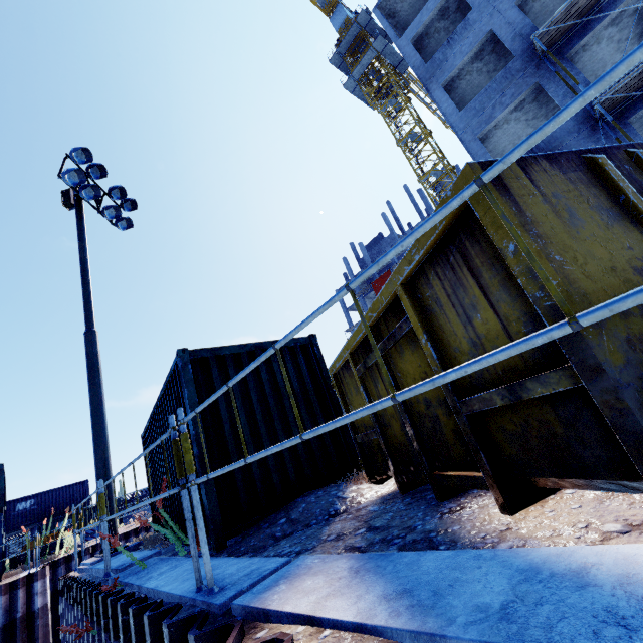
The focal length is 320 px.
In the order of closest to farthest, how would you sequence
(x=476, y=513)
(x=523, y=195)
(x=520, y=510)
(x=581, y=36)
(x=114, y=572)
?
(x=523, y=195), (x=520, y=510), (x=476, y=513), (x=114, y=572), (x=581, y=36)

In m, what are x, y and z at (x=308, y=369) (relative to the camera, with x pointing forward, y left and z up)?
(5.77, 0.23, -0.86)

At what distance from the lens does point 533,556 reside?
1351 mm

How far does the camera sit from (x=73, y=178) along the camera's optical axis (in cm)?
998

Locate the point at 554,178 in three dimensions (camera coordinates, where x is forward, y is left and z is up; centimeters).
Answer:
(161, -116, 72)

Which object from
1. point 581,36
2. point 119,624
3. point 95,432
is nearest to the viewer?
point 119,624

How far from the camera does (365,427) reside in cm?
406

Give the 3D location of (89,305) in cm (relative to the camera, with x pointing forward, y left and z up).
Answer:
(949, 684, 46)

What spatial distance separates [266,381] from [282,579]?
10.6ft

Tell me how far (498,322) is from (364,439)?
2.82 m

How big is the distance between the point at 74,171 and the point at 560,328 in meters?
13.1

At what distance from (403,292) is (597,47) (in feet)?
66.5

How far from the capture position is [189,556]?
4.27 meters

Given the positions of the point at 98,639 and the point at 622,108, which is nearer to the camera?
the point at 98,639

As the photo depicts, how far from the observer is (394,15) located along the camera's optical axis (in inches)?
837

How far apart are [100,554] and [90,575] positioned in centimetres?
136

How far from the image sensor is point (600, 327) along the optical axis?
4.14ft

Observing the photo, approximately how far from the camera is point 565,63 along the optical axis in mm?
13383

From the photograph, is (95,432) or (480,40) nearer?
(95,432)

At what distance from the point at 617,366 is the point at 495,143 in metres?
20.9

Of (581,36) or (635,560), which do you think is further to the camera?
(581,36)

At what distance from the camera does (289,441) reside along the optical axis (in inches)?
66.5

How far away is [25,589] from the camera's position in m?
12.1
